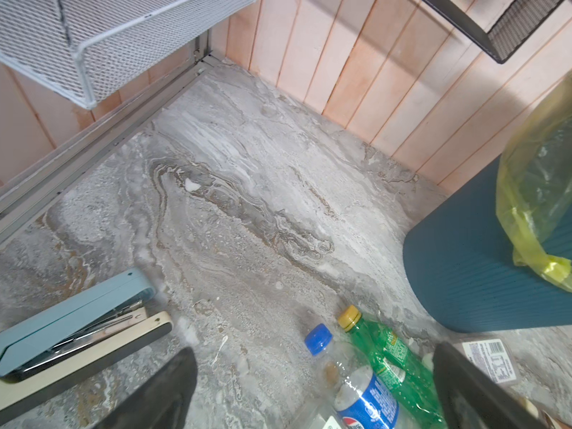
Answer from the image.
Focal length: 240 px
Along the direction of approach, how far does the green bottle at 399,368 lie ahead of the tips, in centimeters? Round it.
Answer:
12 centimeters
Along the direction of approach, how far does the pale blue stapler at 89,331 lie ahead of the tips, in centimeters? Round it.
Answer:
9 centimeters
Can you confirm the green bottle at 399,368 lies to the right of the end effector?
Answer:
yep
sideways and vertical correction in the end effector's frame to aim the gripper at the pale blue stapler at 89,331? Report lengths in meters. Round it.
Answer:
0.19 meters to the left, 0.09 meters down
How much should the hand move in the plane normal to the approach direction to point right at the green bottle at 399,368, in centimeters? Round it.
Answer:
10 centimeters to the right, 19 centimeters down
